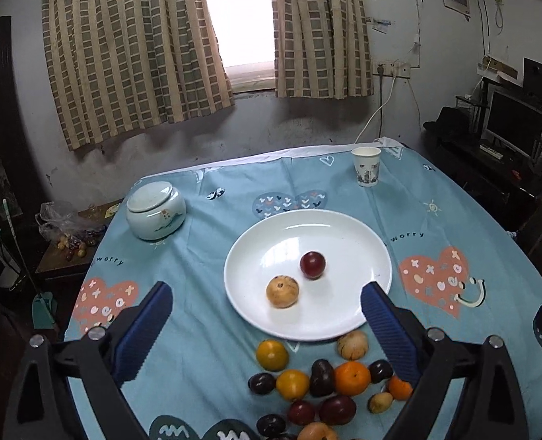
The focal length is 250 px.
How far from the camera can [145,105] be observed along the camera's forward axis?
2.788 feet

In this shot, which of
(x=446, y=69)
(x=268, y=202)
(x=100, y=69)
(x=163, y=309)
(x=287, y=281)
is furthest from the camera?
(x=446, y=69)

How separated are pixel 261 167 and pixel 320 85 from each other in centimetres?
52.3

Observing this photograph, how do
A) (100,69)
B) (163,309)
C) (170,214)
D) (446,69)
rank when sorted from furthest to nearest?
(446,69) > (100,69) > (170,214) > (163,309)

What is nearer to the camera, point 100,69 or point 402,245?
point 402,245

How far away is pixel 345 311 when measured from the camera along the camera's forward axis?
1.038 feet

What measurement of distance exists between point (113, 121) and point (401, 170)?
1188 mm

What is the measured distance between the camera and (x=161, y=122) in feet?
3.061

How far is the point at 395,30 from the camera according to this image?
2.778 ft

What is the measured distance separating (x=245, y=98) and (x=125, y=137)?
0.633 m

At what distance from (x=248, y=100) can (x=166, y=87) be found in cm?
39.0

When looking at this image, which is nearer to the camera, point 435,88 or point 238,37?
point 238,37

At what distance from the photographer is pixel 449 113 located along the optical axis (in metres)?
0.949

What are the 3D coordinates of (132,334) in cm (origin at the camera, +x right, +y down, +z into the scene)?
(-4.8, 4.1, 6.8)

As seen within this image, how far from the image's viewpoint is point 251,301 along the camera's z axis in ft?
1.130

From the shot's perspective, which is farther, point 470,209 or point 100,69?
point 100,69

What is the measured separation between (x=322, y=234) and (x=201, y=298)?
239mm

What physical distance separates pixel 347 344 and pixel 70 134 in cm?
136.4

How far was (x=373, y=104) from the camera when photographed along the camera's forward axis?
1094 millimetres

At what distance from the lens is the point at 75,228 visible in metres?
0.842

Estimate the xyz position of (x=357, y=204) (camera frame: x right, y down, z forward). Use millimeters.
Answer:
(188, -34, 509)

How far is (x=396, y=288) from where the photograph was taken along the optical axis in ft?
1.098

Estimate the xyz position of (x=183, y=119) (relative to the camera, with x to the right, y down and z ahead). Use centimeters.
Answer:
(-34.9, -39.9, 87.2)
